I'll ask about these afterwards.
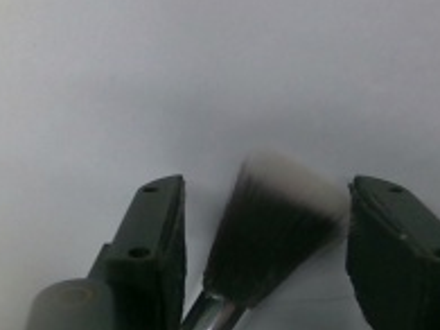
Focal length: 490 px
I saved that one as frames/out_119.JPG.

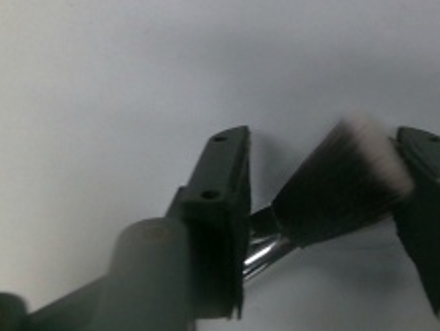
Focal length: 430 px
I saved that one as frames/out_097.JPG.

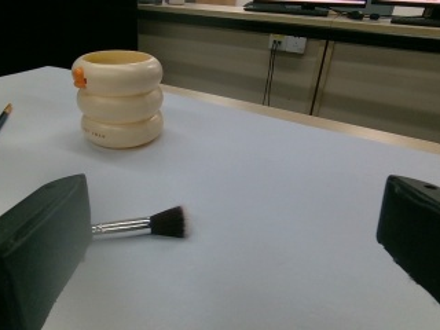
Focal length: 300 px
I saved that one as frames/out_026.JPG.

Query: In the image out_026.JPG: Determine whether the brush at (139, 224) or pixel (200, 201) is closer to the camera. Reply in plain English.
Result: Checking the brush at (139, 224) against pixel (200, 201), the one with less depth is the brush at (139, 224).
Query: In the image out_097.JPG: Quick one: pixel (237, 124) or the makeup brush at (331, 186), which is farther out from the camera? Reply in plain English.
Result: Between the makeup brush at (331, 186) and pixel (237, 124), the object deeper in the scene is pixel (237, 124).
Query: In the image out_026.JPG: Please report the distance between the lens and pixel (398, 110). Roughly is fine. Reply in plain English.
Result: Measured from the camera, pixel (398, 110) is 142 centimetres away.
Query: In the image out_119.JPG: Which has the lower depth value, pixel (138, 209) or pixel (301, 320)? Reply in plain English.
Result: Comparing pixel (138, 209) and pixel (301, 320), the smaller distance from the camera belongs to pixel (138, 209).
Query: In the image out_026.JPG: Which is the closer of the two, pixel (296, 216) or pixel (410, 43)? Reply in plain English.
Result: Of pixel (296, 216) and pixel (410, 43), nearest the camera position is pixel (296, 216).
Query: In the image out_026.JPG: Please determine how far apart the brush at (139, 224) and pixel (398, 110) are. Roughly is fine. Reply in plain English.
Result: As the crow flies, the brush at (139, 224) to pixel (398, 110) is 151 centimetres.
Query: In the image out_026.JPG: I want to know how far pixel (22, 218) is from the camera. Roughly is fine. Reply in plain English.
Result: The distance from the camera to pixel (22, 218) comes out to 6 centimetres.
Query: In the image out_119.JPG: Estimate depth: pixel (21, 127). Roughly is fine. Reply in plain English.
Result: The range from the camera to pixel (21, 127) is 12 centimetres.
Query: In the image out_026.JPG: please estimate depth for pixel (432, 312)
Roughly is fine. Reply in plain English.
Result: The distance from the camera to pixel (432, 312) is 20 centimetres.
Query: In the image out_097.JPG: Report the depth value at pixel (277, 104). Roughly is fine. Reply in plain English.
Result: Pixel (277, 104) is at a depth of 11 centimetres.
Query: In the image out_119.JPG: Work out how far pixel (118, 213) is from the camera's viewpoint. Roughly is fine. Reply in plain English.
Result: Looking through the camera, pixel (118, 213) is about 12 centimetres away.
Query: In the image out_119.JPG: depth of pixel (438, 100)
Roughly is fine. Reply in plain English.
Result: Seen from the camera, pixel (438, 100) lies at a depth of 11 centimetres.
